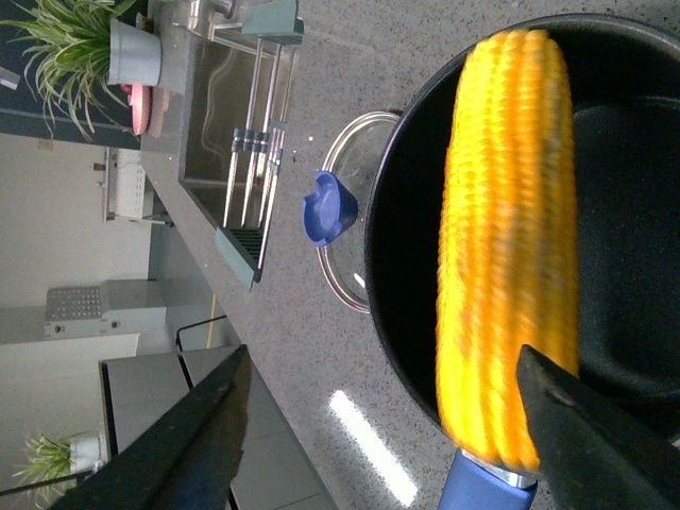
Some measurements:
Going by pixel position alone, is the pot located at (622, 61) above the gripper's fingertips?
yes

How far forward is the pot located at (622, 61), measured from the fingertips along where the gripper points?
around 9.5 cm

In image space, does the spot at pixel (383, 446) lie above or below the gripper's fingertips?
below

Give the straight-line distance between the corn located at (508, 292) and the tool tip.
around 6.3 cm

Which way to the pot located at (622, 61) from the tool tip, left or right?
right

